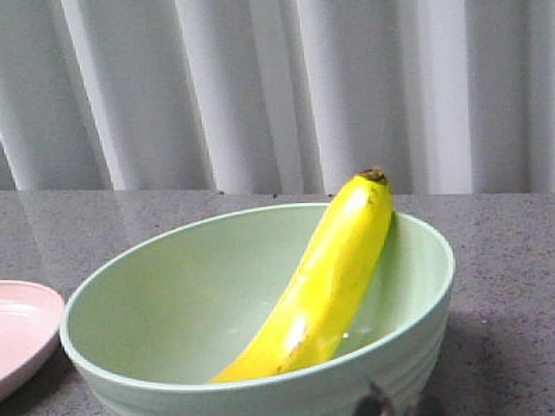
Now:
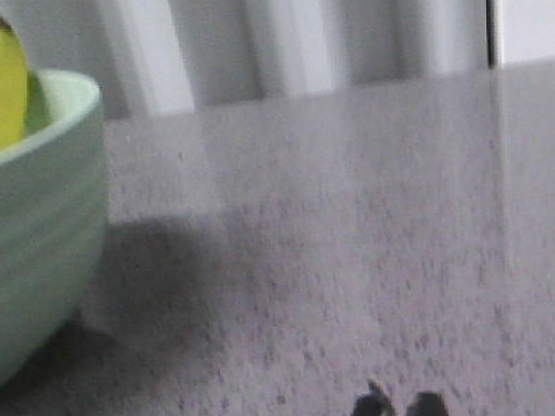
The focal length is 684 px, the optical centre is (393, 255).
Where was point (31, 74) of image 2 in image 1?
[393, 213]
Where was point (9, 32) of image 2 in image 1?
[384, 184]
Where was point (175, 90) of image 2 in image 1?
[459, 176]
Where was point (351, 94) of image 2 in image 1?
out of view
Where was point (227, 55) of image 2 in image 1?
[509, 151]
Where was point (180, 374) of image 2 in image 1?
out of view
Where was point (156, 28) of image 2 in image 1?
[454, 126]
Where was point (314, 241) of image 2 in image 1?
out of view
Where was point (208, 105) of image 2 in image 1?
[484, 192]
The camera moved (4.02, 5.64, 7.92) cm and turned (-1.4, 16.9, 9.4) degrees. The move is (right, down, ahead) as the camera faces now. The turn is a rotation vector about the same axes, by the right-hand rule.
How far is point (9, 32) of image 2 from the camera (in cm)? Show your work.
Match in image 1: (384, 184)
Lens distortion: small
Corrected for the turn = (384, 184) rotated by (1.4, -16.9, -9.4) degrees = (162, 183)
Disparity in x = 162 - 9 = 153 px
Pixels from centre = 162 - 393 = -231 px
Depth = (focal length * move right - pixels from centre * move ahead) / disparity = (684 * 4.02 - (-231) * 7.92) / 153 = (2749.68 - (-1829.52)) / 153 = 4579.2 / 153 = 29.9 cm
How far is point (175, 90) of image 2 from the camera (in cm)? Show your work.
Match in image 1: (459, 176)
Lens distortion: small
Corrected for the turn = (459, 176) rotated by (1.4, -16.9, -9.4) degrees = (240, 164)
Disparity in y = 164 - 90 = 74 px
Pixels from centre = 164 - 255 = -91 px
Depth = (focal length * move down - pixels from centre * move ahead) / disparity = (684 * 5.64 - (-91) * 7.92) / 74 = (3857.76 - (-720.72)) / 74 = 4578.48 / 74 = 61.9 cm
